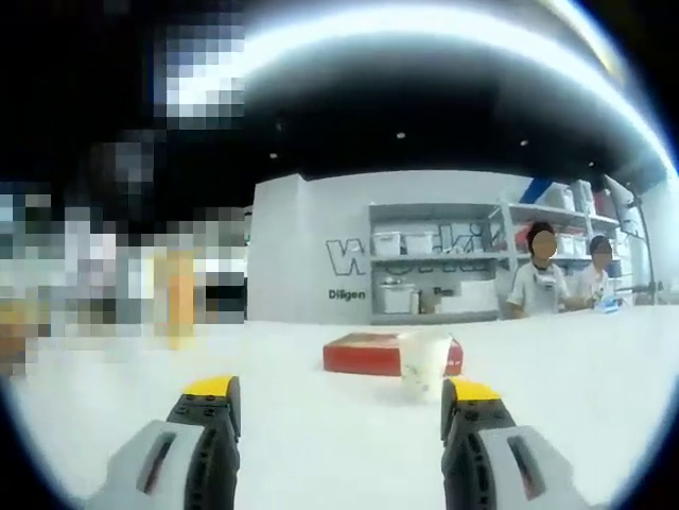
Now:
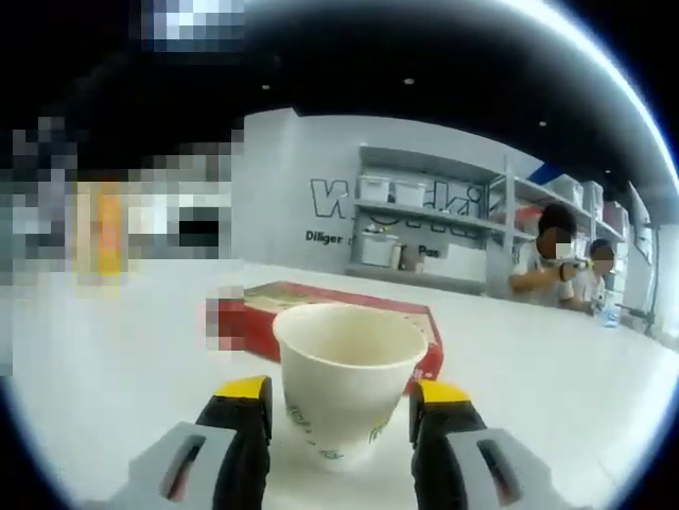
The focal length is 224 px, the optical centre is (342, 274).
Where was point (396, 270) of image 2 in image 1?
[417, 314]
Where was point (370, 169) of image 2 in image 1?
[379, 224]
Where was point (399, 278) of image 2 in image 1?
[422, 321]
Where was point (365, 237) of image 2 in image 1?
[385, 289]
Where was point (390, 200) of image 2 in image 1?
[403, 251]
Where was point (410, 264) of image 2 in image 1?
[428, 307]
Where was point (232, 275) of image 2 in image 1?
[295, 335]
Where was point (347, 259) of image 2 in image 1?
[370, 312]
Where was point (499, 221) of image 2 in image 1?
[502, 248]
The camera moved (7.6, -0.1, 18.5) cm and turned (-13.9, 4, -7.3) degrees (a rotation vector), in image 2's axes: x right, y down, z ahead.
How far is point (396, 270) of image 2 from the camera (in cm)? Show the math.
In image 1: (417, 314)
Lens distortion: small
Corrected for the turn = (417, 314) rotated by (13.9, -4, 7.3) degrees = (397, 267)
Disparity in y = 267 - 270 = -3 px, too small to triangulate
Depth by eye ≈ 198.9 cm
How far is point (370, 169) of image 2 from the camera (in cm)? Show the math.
In image 1: (379, 224)
Lens distortion: too large to triangulate
Depth by eye ≈ 243.7 cm
